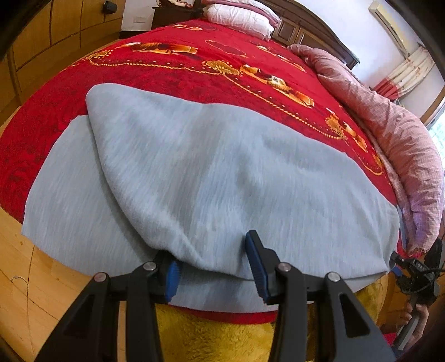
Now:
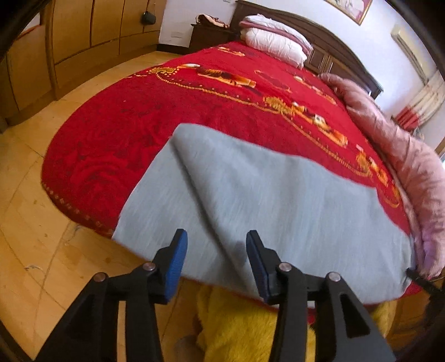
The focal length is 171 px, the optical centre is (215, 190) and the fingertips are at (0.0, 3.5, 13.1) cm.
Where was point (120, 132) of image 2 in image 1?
[35, 127]
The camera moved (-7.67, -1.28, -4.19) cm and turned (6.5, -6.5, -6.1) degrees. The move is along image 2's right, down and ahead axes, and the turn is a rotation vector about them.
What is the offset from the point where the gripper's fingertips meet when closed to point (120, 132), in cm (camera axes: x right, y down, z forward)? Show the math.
Match in image 1: (35, 127)
Lens distortion: too large to triangulate
Estimated depth ≈ 18.0 cm
Right of the camera ≈ -11.7 cm
Down from the camera ≈ -7.2 cm
Offset = (right, down, depth) − fingertips = (-11.7, -7.2, 18.0) − (0.0, 3.5, 13.1) = (-11.7, -10.7, 4.9) cm
Between the fingers? no
